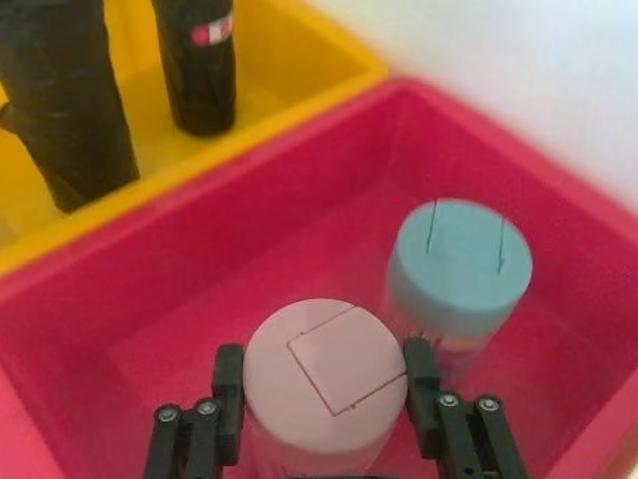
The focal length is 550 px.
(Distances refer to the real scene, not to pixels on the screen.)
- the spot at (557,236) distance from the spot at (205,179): 157 millimeters
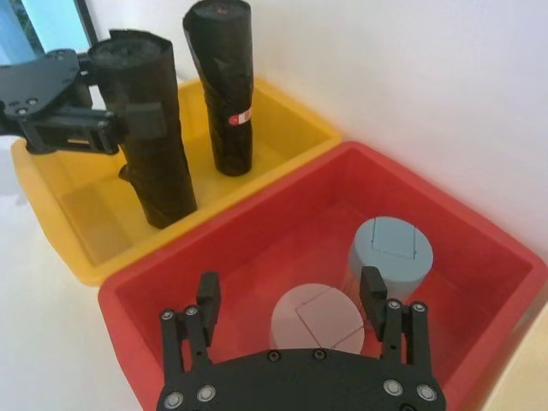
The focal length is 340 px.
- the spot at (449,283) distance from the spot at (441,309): 25 millimeters
